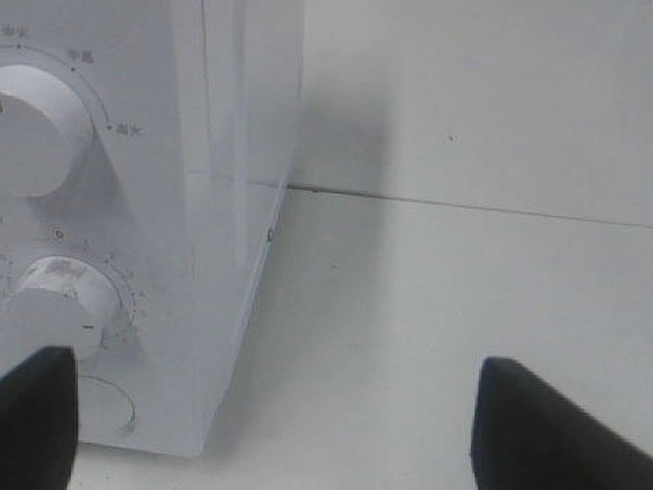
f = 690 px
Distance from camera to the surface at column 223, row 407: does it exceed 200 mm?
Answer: Yes.
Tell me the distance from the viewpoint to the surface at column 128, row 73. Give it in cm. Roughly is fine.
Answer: Its depth is about 20 cm.
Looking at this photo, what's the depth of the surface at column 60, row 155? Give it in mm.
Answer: Estimated at 203 mm.
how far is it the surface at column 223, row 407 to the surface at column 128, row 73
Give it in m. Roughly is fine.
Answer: Straight line: 0.20 m.
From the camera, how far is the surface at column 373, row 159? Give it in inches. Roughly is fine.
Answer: It's roughly 22 in from the lens.
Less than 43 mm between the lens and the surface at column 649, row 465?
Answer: No.
